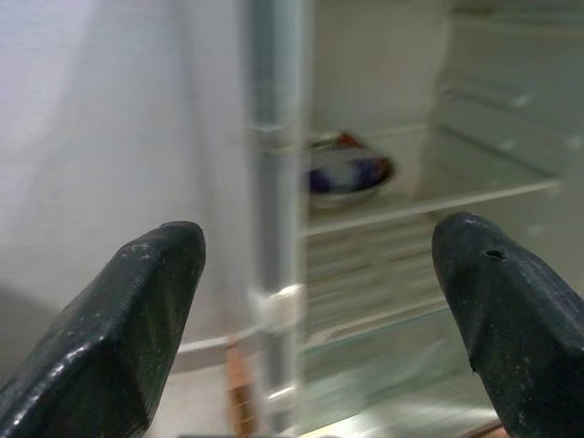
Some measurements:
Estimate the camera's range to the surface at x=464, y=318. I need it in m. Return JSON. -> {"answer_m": 0.082}
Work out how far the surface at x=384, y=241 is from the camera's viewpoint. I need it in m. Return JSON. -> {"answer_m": 0.629}
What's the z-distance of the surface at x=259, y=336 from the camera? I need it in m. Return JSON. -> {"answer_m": 0.325}
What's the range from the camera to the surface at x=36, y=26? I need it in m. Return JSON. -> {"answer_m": 0.521}
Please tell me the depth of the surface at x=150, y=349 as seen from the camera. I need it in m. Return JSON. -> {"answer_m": 0.068}
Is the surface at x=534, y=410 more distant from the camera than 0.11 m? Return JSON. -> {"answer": false}
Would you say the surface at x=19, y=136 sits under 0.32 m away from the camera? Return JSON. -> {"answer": false}
